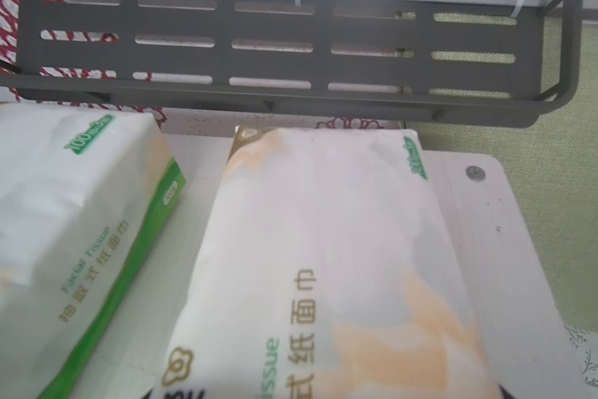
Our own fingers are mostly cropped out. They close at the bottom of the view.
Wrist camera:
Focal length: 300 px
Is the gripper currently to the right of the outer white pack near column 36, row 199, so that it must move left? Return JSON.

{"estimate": true}

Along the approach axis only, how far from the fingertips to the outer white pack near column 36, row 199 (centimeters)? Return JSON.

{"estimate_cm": 3.7}

